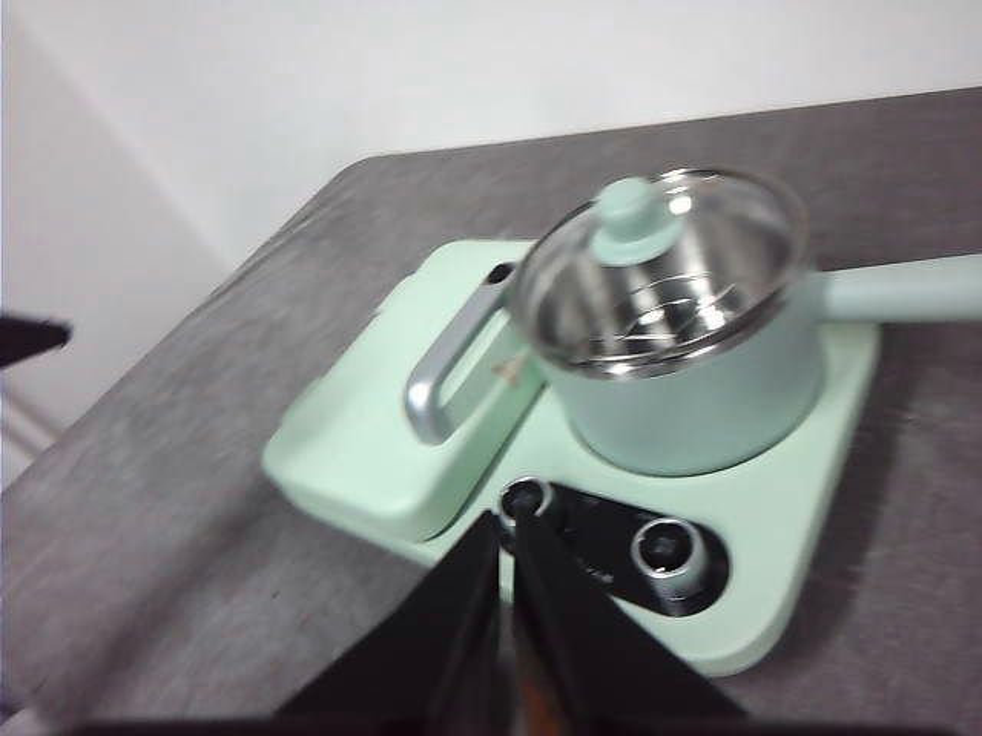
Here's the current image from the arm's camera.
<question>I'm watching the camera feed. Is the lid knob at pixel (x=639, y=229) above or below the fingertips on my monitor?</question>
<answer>above</answer>
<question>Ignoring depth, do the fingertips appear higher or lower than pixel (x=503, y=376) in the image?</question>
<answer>lower</answer>
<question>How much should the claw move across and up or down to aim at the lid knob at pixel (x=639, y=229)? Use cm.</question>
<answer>6.7 right, 1.1 up</answer>
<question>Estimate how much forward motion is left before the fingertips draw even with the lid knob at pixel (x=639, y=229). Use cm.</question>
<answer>24.1</answer>
